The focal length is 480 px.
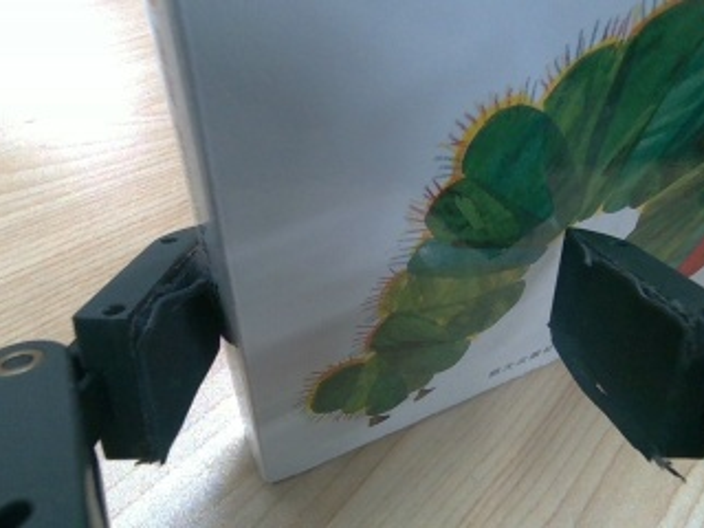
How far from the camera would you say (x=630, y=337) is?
0.243 feet

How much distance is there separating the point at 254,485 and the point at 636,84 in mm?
126

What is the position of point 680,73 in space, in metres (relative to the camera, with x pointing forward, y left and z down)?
(0.083, -0.058, -0.034)

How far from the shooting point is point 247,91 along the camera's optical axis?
0.05 m

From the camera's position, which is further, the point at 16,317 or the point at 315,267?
the point at 16,317

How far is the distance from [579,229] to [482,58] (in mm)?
43

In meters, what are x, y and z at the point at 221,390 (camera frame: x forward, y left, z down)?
(0.142, 0.039, 0.038)

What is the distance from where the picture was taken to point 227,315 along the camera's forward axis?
79 millimetres

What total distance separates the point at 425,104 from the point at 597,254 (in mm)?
43

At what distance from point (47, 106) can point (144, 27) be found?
7.8 cm

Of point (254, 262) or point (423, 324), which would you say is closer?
point (254, 262)

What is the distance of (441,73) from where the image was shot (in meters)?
0.06

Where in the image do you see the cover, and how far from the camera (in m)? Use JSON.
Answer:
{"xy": [333, 166], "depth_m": 0.064}

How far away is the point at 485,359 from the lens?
0.13m

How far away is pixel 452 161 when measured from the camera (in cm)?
7.2

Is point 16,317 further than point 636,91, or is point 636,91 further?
point 16,317

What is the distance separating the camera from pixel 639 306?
0.237 feet

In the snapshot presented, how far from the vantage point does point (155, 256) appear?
0.09 metres
